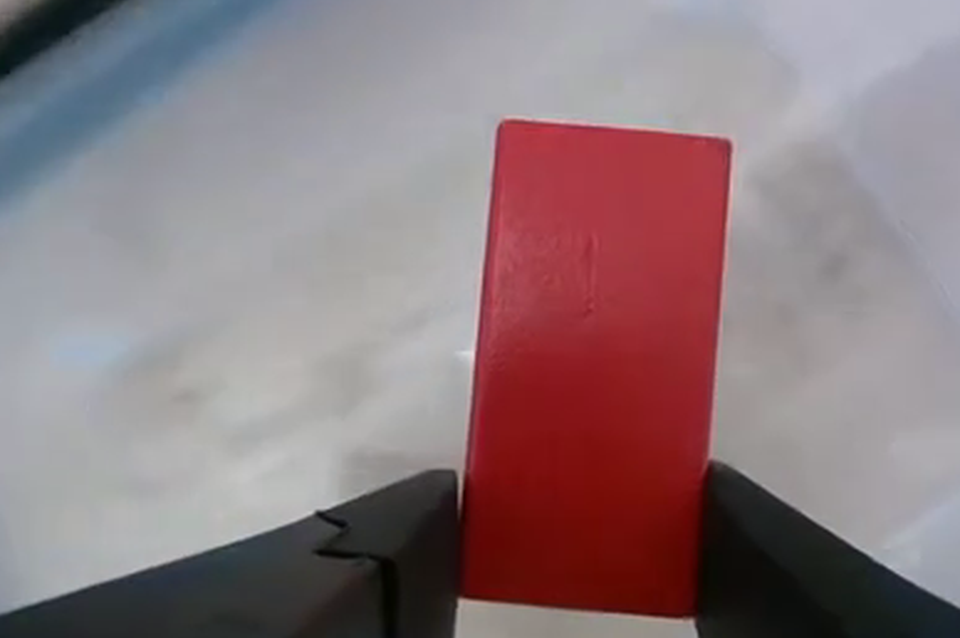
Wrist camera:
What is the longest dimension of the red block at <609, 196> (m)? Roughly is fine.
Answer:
0.06 m
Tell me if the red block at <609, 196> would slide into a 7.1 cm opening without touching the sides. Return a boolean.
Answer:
true
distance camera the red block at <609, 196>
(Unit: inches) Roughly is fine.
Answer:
4 in
